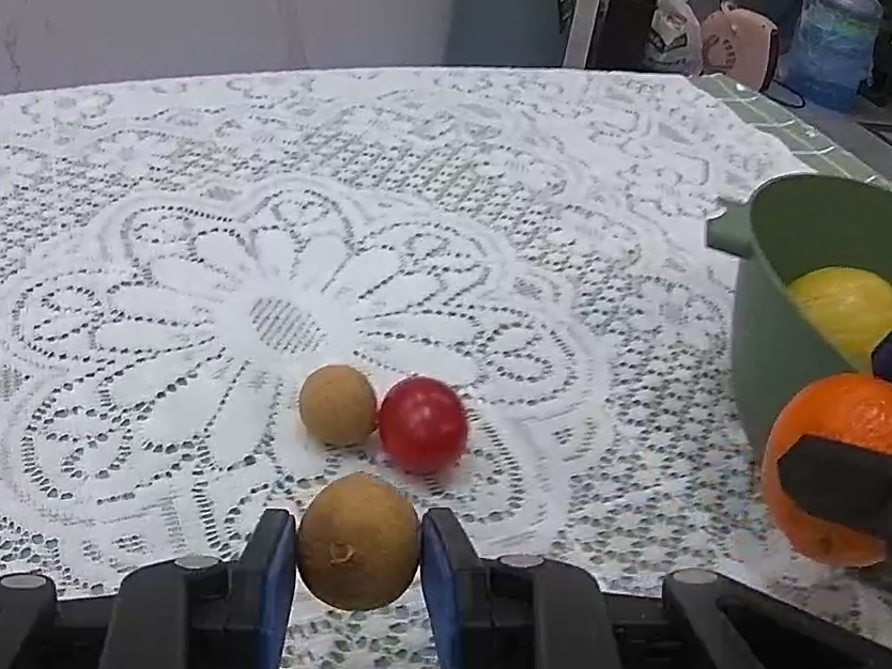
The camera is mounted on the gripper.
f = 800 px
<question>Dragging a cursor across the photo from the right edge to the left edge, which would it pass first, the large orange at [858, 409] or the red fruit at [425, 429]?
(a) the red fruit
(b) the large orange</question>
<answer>(b)</answer>
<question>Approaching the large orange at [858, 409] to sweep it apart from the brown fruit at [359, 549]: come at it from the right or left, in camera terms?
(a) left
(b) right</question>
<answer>(a)</answer>
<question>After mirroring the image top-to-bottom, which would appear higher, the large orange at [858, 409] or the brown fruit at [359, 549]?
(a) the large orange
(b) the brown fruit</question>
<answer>(b)</answer>
